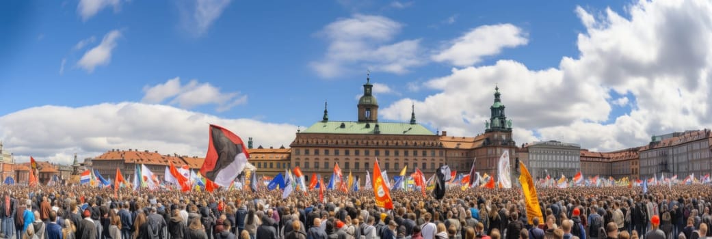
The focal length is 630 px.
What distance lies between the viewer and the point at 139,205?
2161 centimetres

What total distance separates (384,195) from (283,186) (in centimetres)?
2142

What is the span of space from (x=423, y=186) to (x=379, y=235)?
26.2 meters

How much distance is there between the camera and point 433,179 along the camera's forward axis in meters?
62.6

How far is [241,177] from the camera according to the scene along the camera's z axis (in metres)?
70.4

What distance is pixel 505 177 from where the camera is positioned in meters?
33.4

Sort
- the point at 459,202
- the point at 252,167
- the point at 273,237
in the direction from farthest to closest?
the point at 252,167 → the point at 459,202 → the point at 273,237

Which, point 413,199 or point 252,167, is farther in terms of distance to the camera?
point 252,167

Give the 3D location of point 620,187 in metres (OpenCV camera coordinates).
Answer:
(30.54, 7.87, 72.62)

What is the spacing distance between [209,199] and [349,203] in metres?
9.97

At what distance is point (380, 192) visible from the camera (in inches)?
815

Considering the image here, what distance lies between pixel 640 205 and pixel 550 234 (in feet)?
37.2

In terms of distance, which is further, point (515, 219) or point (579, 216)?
point (579, 216)

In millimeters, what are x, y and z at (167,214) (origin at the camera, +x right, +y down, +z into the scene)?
(-5988, 3016, 19984)

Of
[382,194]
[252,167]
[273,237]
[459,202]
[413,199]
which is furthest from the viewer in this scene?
[252,167]

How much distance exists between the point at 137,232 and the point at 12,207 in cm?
981

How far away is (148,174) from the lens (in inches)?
1617

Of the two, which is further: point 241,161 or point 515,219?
point 241,161

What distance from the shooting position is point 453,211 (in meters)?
17.8

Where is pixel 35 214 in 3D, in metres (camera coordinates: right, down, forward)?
(-7.29, 2.15, 14.27)

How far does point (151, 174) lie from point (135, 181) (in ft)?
12.9

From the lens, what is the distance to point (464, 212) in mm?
18359

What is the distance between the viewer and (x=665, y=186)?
66562 mm
